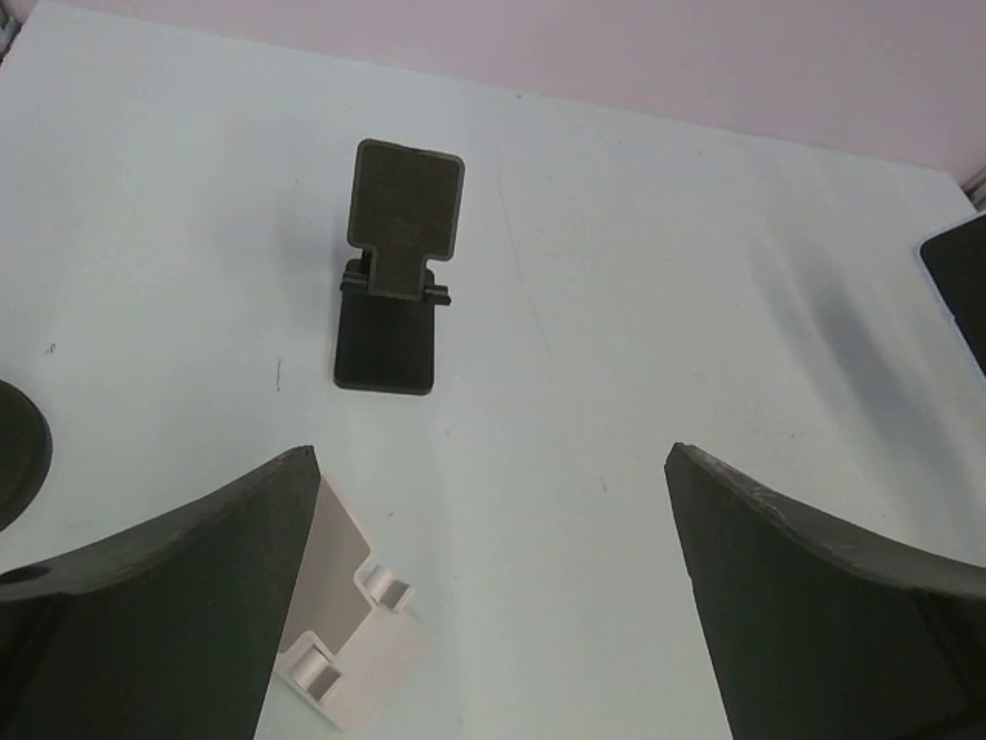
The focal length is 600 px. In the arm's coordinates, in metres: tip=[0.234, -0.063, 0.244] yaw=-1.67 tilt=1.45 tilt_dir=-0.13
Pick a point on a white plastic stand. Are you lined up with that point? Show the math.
White plastic stand: pixel (345, 626)
Spot straight below the gripper: (406, 602)
Offset right in the image ~ -0.028 m
Offset up in the image ~ -0.013 m
Image right, in the arm's axes = (cos(yaw), sin(yaw)) = (cos(-1.67), sin(-1.67)) = (-0.099, -0.995)
Image up, in the arm's axes = (-sin(yaw), cos(yaw)) = (0.995, -0.099)
Move = offset right * image right + offset up * image up = -0.028 * (-0.099, -0.995) + (-0.013) * (0.995, -0.099) = (-0.010, 0.029) m
Goal = tip + move = (0.234, -0.063) + (-0.010, 0.029) = (0.224, -0.034) m
Length of the move = sqrt((-0.010)**2 + 0.029**2) = 0.031 m
Lined up (within 0.02 m)? 0.031 >= 0.02, so no
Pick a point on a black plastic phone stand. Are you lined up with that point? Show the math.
Black plastic phone stand: pixel (398, 261)
Spot straight below the gripper: (406, 602)
Offset right in the image ~ -0.023 m
Offset up in the image ~ 0.202 m
Image right, in the arm's axes = (cos(yaw), sin(yaw)) = (cos(-1.67), sin(-1.67)) = (-0.099, -0.995)
Image up, in the arm's axes = (-sin(yaw), cos(yaw)) = (0.995, -0.099)
Move = offset right * image right + offset up * image up = -0.023 * (-0.099, -0.995) + 0.202 * (0.995, -0.099) = (0.203, 0.003) m
Goal = tip + move = (0.234, -0.063) + (0.203, 0.003) = (0.437, -0.060) m
Length of the move = sqrt(0.203**2 + 0.003**2) = 0.203 m
Lined up (within 0.02 m)? 0.203 >= 0.02, so no
